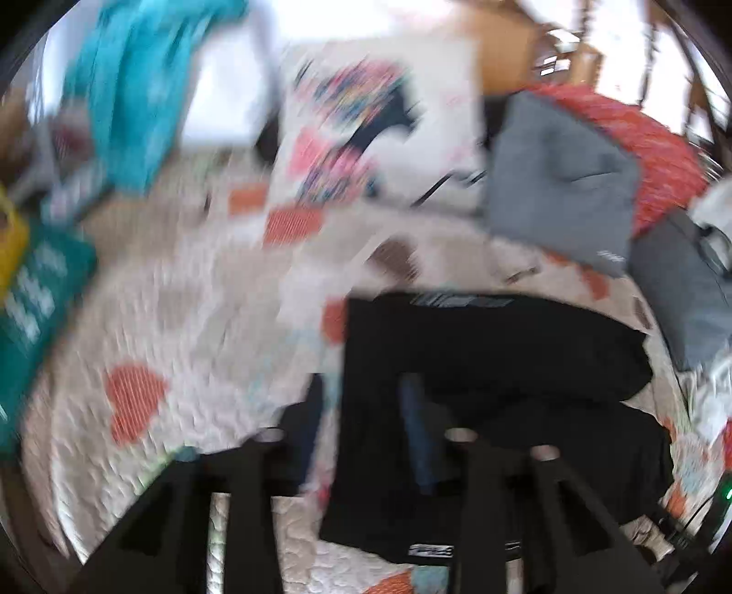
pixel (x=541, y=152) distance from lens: 38.1 cm
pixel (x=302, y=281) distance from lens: 35.9 cm
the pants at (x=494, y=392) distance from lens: 26.8 cm
